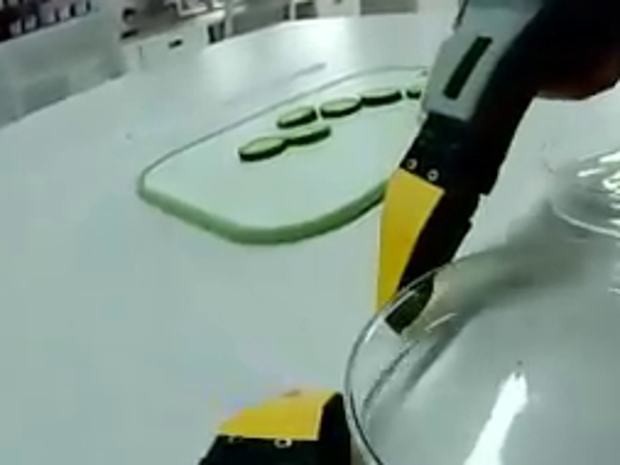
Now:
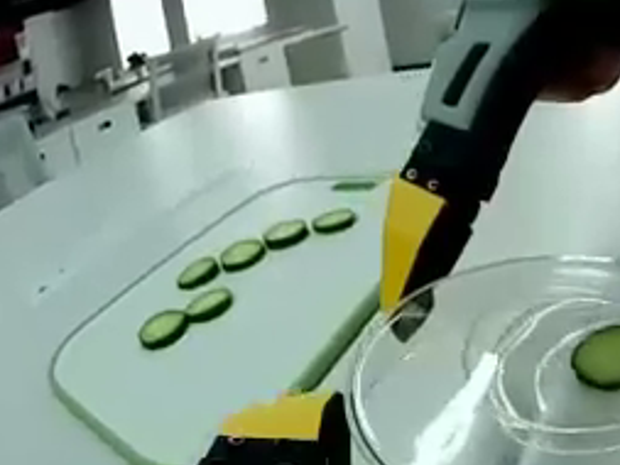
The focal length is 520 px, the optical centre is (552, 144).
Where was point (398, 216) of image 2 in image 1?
moved
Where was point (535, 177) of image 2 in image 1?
hidden
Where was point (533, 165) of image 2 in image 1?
hidden
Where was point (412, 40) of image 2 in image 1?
hidden
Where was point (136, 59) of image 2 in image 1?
out of view
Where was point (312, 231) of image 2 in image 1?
[407, 98]
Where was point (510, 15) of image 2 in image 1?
moved
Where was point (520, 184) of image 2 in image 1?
hidden
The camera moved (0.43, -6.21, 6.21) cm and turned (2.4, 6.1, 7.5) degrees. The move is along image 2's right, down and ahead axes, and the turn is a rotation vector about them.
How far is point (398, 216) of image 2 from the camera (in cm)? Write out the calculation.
In image 1: it moved, so can't triangulate
Depth ≈ 15.8 cm
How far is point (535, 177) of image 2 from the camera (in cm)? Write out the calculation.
In image 1: hidden, so can't triangulate
Depth ≈ 37.9 cm
